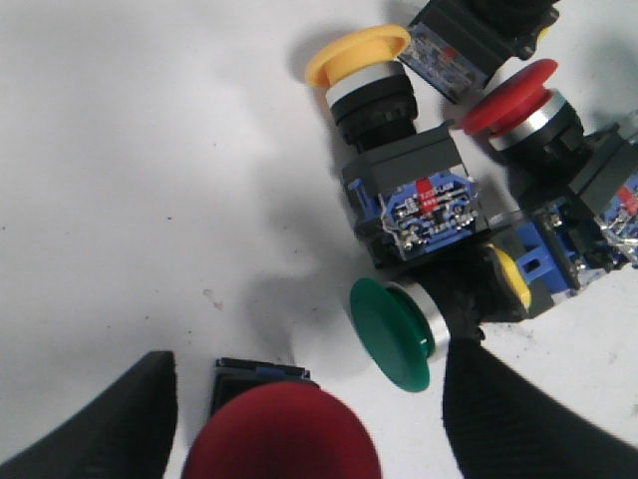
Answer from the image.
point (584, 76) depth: 23 cm
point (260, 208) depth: 18 cm
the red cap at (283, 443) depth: 10 cm
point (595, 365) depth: 21 cm
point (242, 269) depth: 18 cm
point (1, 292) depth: 16 cm
